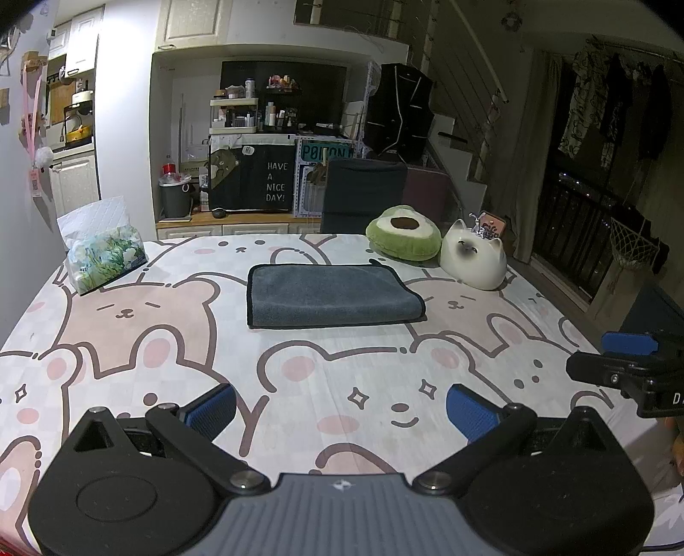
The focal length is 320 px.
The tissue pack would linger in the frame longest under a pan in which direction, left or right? Left.
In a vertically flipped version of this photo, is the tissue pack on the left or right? Left.
